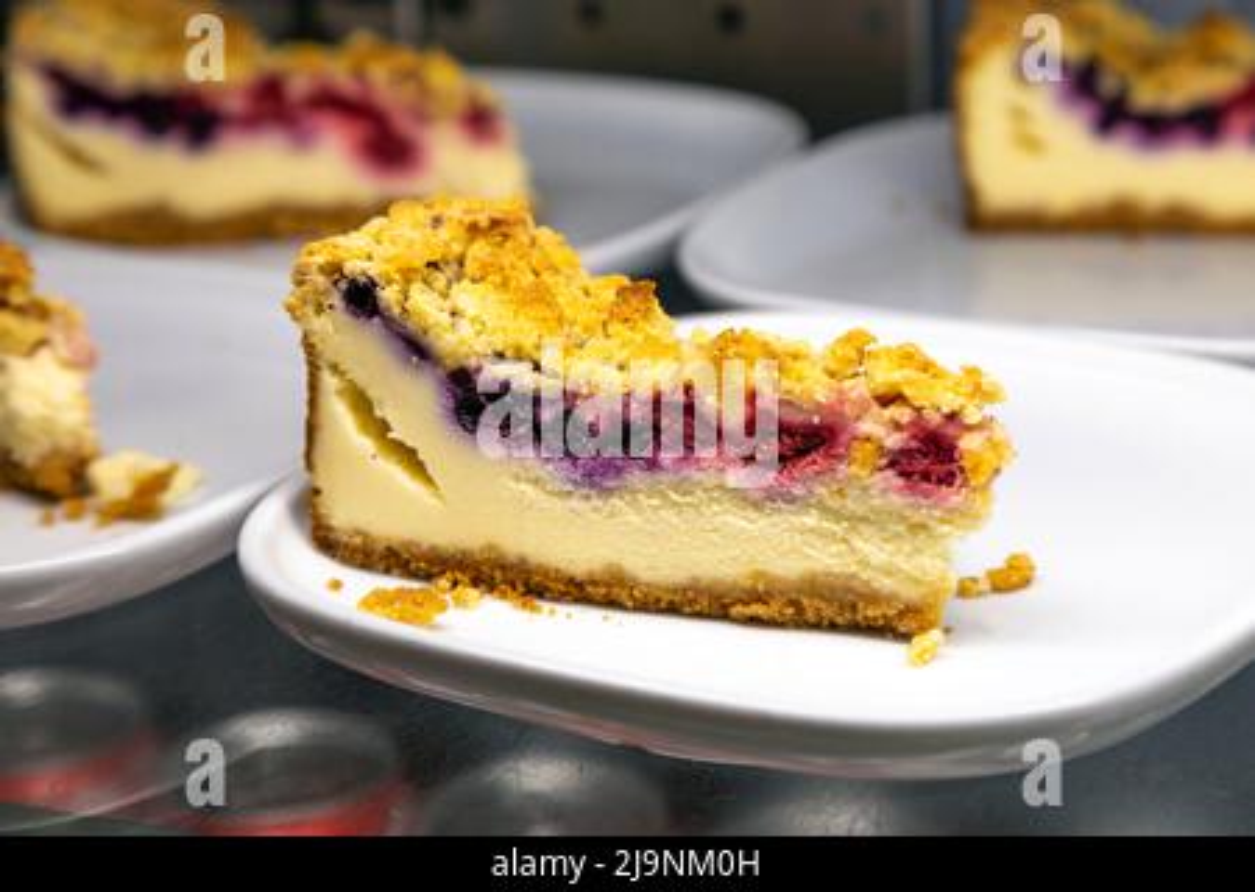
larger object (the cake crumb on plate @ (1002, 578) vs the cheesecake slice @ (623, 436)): cheesecake slice
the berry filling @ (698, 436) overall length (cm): 10.6
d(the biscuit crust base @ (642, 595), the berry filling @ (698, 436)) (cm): 2.9
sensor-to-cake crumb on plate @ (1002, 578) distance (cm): 54.8
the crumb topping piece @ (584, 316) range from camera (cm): 56.6
